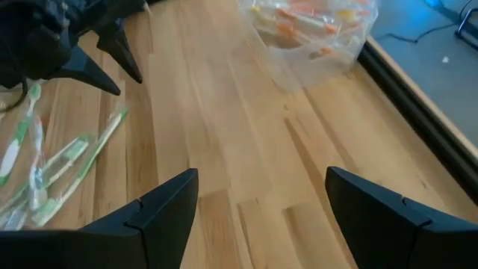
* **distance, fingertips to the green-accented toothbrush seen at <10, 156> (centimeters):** 44.2
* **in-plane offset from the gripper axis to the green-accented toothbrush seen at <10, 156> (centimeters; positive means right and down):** [-36.3, 10.3]
